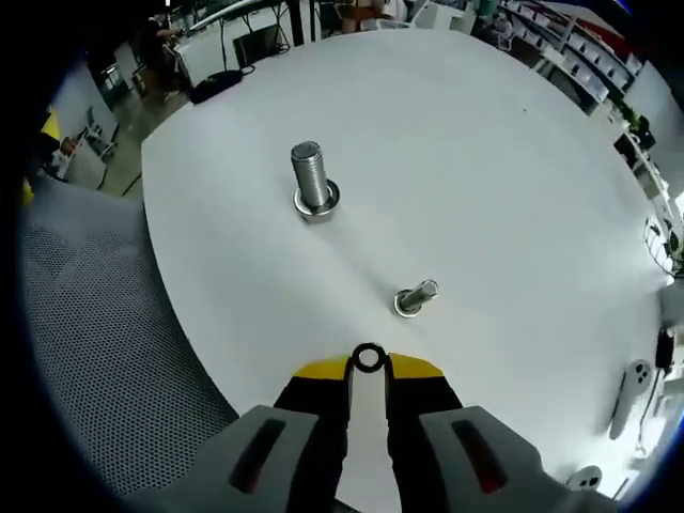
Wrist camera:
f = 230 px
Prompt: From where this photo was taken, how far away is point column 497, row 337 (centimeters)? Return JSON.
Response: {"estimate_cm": 15.4}

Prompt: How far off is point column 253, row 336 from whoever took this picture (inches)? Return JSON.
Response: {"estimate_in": 6.0}

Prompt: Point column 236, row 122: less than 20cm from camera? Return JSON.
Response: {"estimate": false}

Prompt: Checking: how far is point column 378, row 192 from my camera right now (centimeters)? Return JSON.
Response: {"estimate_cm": 19.5}

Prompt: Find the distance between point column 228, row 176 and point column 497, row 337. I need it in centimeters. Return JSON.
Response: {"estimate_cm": 30.0}

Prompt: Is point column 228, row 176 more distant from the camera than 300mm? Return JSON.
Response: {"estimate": false}

